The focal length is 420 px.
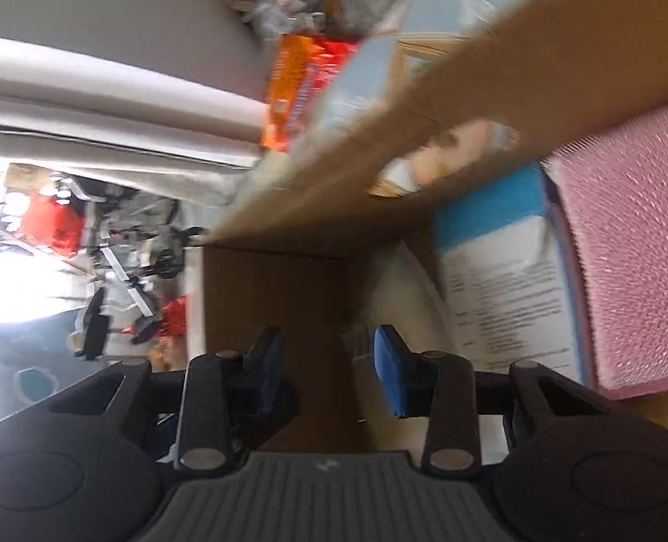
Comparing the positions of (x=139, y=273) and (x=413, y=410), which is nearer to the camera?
(x=413, y=410)

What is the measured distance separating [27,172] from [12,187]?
13.4 cm

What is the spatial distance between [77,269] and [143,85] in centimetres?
104.3

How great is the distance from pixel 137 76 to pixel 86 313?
1.07 m

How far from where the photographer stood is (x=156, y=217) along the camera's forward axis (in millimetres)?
1573

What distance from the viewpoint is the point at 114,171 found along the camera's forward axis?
1296mm

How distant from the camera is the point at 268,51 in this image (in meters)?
1.28

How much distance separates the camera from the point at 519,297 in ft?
0.54

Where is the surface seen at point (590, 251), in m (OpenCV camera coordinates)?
(0.092, -0.006, 0.131)

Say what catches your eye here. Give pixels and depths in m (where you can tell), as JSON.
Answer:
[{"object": "box", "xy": [436, 118], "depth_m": 0.130}, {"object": "blue-and-white pack", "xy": [492, 255]}, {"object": "pink textured pack", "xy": [660, 241], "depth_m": 0.108}]

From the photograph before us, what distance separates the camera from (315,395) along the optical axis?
0.901ft

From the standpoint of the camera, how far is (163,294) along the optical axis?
182.3 centimetres

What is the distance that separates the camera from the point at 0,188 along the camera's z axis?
1.62 meters

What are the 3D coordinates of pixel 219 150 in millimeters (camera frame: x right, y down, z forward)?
(-378, -395, 1320)

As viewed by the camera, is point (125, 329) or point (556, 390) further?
point (125, 329)

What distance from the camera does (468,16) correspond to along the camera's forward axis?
21.5 cm

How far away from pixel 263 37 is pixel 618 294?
1.47 metres

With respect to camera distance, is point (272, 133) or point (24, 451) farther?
point (272, 133)
